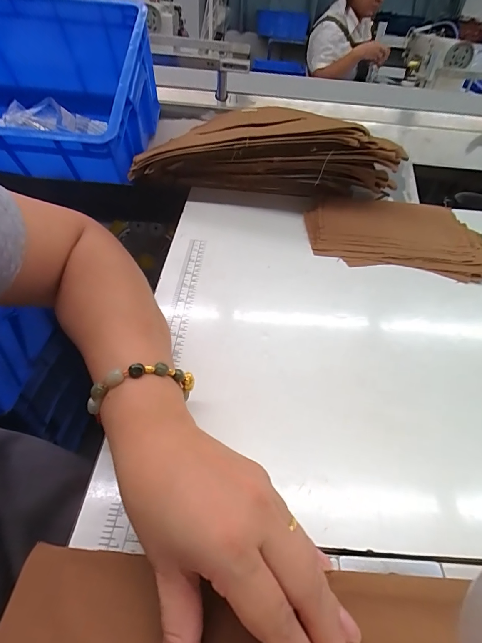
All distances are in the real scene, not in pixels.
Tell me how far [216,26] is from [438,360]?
1.75m

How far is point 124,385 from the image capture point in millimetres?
223

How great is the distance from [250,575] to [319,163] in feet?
1.59

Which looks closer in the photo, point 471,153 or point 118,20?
point 118,20

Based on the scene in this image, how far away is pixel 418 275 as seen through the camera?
17.47 inches

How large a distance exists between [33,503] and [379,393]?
1.476ft

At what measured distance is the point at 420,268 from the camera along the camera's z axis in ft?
1.47

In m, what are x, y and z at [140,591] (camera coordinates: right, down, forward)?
(-0.056, 0.150, 0.189)

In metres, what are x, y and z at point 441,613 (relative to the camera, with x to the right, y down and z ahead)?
(0.113, 0.166, 0.195)

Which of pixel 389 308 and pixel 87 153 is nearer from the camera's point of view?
pixel 389 308

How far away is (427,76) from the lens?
1.48 m

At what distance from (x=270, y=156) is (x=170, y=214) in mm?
263

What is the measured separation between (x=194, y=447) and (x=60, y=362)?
2.349 feet

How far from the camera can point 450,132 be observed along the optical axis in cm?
83.3

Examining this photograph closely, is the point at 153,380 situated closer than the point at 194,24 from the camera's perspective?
Yes

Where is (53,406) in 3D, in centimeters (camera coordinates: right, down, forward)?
(-43.4, 19.5, 77.3)

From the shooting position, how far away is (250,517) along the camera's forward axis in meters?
0.17

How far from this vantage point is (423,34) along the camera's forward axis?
1606 mm

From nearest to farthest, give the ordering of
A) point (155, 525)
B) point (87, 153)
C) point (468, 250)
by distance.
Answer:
point (155, 525) → point (468, 250) → point (87, 153)

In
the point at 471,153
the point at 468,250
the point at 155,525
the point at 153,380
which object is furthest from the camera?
the point at 471,153

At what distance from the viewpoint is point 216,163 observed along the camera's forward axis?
0.51 m

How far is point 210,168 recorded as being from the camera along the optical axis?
20.42 inches

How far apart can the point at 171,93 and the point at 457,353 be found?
0.84 meters
